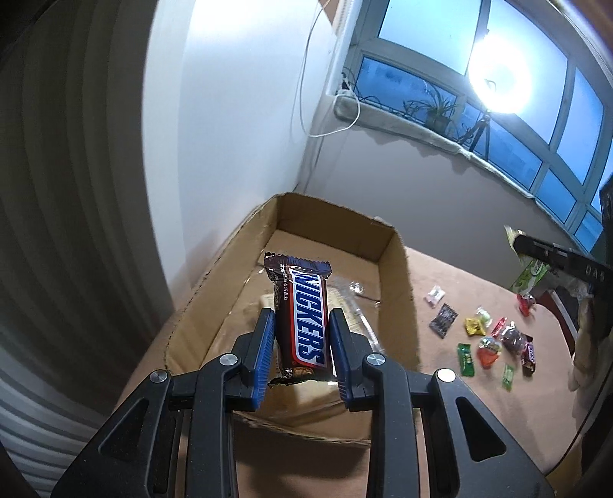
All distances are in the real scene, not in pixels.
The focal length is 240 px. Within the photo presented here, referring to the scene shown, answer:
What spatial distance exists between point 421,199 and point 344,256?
0.563 m

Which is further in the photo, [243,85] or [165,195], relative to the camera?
[243,85]

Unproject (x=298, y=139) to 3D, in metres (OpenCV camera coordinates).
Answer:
(-0.011, -0.288, 0.538)

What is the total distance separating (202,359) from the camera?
16.7 centimetres

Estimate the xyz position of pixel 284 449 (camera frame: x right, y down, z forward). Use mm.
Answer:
(-13, 147, 133)

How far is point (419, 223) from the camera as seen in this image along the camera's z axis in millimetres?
771

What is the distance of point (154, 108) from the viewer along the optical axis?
0.317 ft

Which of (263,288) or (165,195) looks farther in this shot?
(263,288)

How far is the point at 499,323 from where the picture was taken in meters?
0.278

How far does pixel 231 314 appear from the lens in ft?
0.706

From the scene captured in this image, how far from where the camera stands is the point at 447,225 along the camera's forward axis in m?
0.742

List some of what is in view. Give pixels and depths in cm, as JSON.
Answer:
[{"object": "open cardboard box", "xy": [398, 268], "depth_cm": 25.3}, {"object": "tan table", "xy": [459, 283], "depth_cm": 34.4}]

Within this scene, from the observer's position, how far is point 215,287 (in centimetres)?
18.2

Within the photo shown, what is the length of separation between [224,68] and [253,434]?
299mm

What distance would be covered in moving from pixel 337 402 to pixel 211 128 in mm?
250

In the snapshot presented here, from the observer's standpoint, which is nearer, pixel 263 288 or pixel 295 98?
pixel 263 288

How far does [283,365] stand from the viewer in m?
0.098

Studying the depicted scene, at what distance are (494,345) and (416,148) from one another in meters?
0.614
